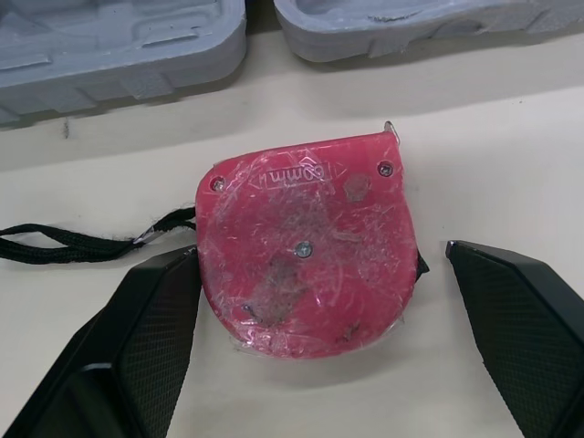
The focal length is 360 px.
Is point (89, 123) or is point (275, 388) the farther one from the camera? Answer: point (89, 123)
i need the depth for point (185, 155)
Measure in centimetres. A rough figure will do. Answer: 11
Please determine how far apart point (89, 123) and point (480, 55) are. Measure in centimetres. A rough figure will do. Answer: 13
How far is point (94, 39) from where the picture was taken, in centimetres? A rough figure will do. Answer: 12
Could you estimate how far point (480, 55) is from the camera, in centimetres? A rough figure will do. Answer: 12
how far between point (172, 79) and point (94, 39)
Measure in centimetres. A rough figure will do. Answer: 4
